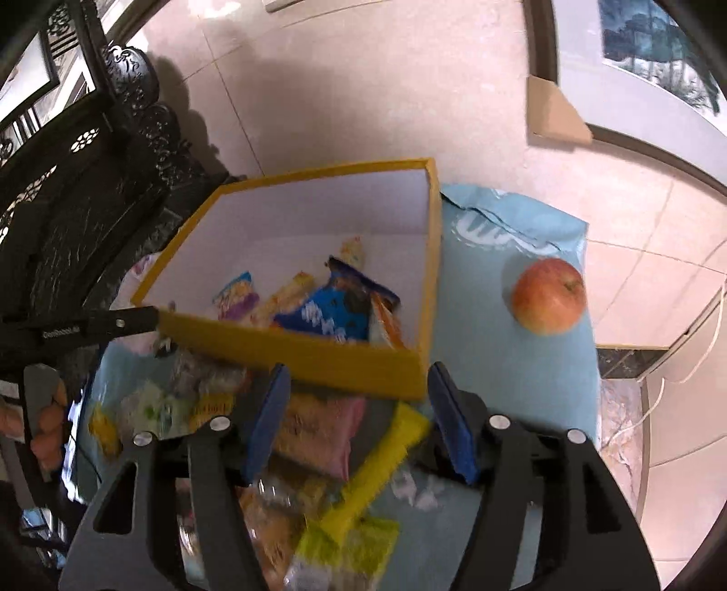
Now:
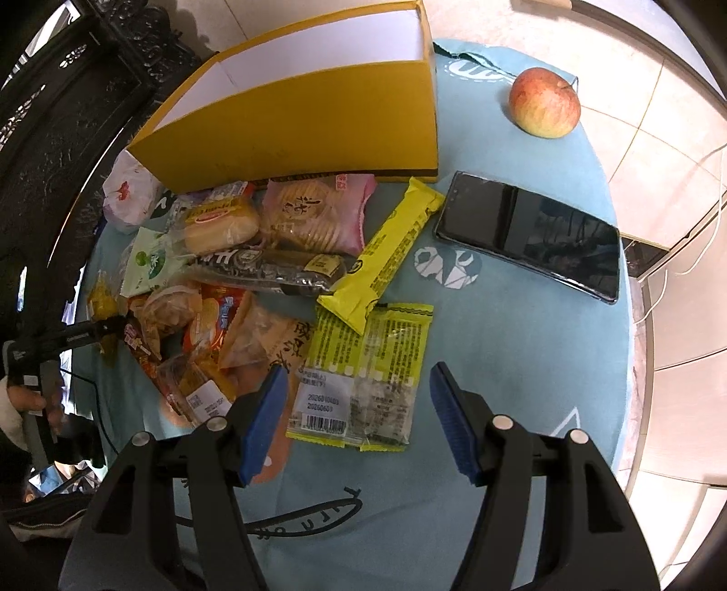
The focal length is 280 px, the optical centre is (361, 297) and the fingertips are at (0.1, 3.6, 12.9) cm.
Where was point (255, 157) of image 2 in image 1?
[253, 361]
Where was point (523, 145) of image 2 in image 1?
[522, 342]
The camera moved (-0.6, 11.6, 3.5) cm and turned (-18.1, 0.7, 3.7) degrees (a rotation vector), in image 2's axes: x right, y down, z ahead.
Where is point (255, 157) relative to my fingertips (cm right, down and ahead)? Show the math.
Match in image 1: (253, 361)
Lens distortion: too large to triangulate
Estimated depth ≈ 22.3 cm
Right of the camera ≈ -9.8 cm
Down from the camera ≈ -12.9 cm
Offset = (right, down, depth) - fingertips = (-9.8, -12.9, 22.3) - (0.1, 3.6, 12.9) = (-9.9, -16.5, 9.4) cm
Between the fingers? no
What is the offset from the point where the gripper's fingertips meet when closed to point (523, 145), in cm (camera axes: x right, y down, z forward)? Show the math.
Match in image 1: (522, 342)
Lens distortion: too large to triangulate
Estimated depth ≈ 21.9 cm
Right of the camera ≈ 16.6 cm
Down from the camera ≈ -15.5 cm
Offset = (right, down, depth) - fingertips = (16.6, -15.5, 21.9) - (0.1, 3.6, 12.9) = (16.5, -19.1, 9.0) cm
Between the fingers? no
